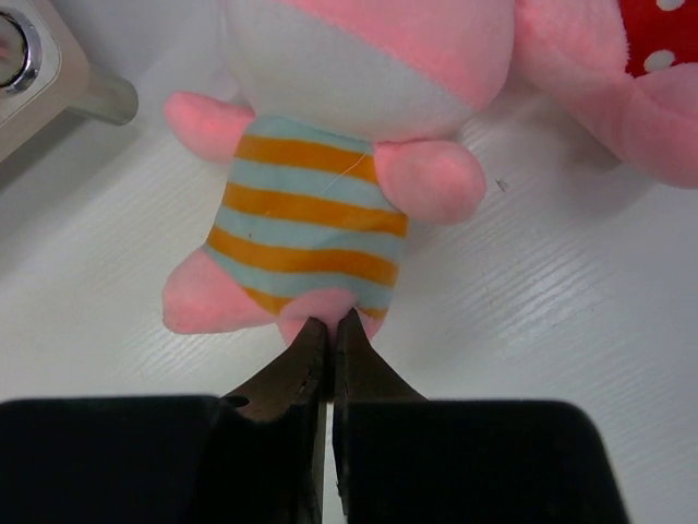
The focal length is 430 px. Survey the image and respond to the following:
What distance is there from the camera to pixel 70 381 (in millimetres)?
240

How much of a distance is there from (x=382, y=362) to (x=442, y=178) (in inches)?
2.45

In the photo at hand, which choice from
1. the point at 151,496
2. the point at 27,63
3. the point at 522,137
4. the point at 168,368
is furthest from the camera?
the point at 168,368

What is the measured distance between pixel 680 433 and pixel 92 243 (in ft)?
1.03

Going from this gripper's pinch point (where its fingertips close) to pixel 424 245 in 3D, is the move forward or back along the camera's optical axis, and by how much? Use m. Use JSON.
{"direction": "forward", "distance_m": 0.063}

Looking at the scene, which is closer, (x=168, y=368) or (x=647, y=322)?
(x=647, y=322)

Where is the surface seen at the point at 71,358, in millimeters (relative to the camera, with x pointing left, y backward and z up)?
(157, -239, -52)

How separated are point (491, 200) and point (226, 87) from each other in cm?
14.3

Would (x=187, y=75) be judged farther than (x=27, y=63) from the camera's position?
Yes

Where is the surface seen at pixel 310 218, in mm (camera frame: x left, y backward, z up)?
(14, -148, 16)

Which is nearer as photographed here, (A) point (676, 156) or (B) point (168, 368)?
(A) point (676, 156)

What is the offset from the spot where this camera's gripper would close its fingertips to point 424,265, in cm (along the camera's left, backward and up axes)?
(-4.1, -6.4, 1.9)

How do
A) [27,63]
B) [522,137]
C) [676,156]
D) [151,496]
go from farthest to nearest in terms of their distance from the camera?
[522,137] → [27,63] → [676,156] → [151,496]

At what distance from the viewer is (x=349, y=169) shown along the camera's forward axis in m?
0.15

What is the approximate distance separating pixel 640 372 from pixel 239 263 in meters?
0.19

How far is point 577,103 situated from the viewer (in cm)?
16.1

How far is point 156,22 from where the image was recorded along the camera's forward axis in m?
0.22

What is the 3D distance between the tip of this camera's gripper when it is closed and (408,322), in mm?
76

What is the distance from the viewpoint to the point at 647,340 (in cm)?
20.4

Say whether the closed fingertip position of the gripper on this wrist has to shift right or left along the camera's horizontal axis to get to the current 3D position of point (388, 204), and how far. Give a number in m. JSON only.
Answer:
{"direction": "right", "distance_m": 0.018}

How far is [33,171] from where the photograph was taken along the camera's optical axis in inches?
9.10

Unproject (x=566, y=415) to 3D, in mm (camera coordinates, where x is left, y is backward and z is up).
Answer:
(-17, -34, -12)

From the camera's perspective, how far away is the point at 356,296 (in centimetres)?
14.7

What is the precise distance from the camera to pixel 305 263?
148 mm

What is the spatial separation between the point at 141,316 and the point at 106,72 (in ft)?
0.40

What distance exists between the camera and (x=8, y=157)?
23.2cm

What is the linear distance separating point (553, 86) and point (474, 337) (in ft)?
0.38
